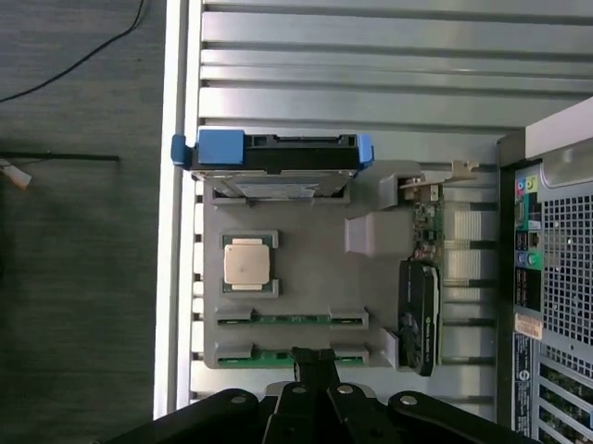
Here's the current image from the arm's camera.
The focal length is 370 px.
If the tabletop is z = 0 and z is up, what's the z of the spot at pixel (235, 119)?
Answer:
0mm
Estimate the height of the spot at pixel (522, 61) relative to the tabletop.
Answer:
0mm
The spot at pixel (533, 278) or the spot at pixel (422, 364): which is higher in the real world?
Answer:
the spot at pixel (422, 364)
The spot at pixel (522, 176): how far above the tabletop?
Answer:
24mm
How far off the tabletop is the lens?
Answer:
366mm
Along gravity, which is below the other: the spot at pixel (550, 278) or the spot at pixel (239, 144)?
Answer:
the spot at pixel (550, 278)
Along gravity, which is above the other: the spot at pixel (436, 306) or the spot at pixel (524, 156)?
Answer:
the spot at pixel (436, 306)
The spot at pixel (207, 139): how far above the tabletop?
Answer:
156mm
